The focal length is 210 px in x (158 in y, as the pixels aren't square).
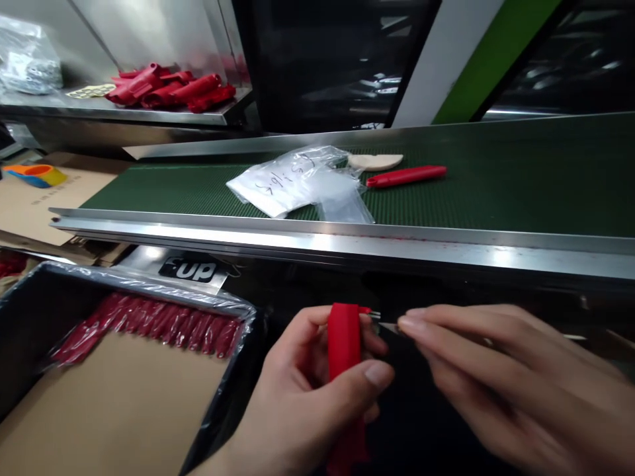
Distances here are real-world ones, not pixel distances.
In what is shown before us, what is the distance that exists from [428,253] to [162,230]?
46.4 cm

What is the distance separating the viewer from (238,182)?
1.385ft

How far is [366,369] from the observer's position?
119 mm

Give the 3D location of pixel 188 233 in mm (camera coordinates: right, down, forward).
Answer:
(-245, -11, 374)

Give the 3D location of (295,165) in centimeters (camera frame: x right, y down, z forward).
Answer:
(-4.5, -19.4, 42.0)

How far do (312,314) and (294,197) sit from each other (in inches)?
11.26

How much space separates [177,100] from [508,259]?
636 mm

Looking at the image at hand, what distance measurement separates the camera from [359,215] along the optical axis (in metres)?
0.349

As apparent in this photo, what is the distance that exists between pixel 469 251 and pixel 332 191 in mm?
232

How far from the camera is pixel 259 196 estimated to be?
388 millimetres

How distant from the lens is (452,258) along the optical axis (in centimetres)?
28.1

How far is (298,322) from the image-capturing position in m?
0.147

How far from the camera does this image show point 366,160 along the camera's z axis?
410mm

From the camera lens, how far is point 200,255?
598 millimetres

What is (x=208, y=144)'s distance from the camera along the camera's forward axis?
1.902ft

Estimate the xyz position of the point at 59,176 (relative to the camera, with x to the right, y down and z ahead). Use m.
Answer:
(-0.898, -0.286, 0.643)
